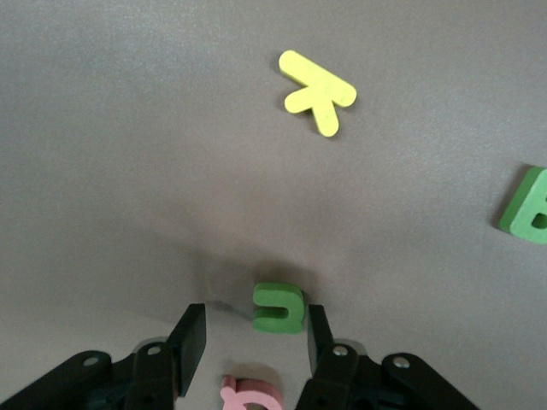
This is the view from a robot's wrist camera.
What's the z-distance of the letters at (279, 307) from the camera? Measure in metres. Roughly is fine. Approximately 0.16 metres.
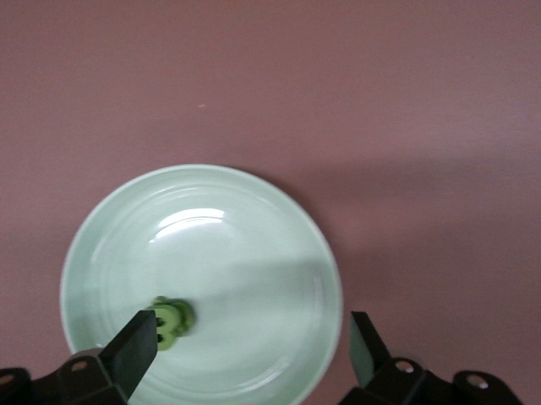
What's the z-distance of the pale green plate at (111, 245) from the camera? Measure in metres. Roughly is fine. Approximately 0.25 metres.
